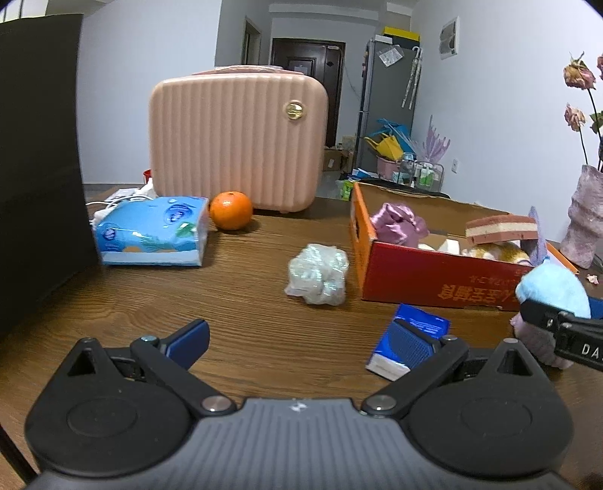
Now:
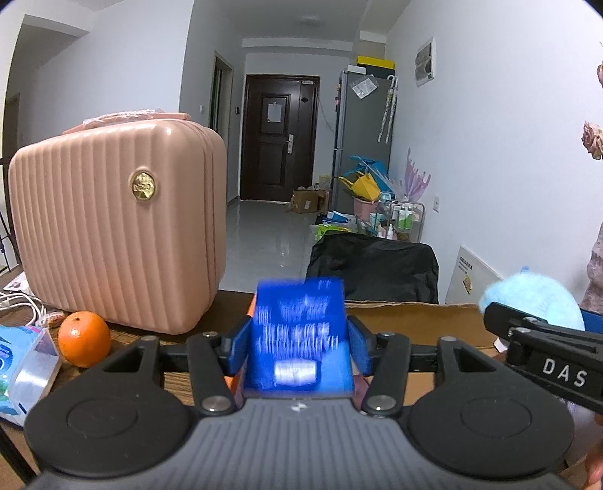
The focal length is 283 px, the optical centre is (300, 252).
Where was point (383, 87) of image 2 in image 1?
[409, 57]
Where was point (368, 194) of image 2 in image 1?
[392, 154]
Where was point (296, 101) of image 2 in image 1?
[321, 64]
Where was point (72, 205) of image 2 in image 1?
[230, 120]
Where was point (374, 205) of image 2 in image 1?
[397, 165]
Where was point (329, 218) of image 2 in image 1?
[353, 174]
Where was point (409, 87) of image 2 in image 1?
[433, 59]
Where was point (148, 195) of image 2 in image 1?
[297, 116]
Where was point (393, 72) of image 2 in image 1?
[418, 43]
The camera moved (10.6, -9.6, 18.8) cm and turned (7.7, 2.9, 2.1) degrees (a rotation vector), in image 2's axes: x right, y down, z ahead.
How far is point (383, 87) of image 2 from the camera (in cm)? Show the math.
In image 1: (409, 57)
Lens distortion: too large to triangulate
Estimated depth ≈ 236.2 cm
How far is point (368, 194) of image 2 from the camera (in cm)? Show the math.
In image 1: (392, 154)
Lens distortion: too large to triangulate
Estimated depth ≈ 234.0 cm
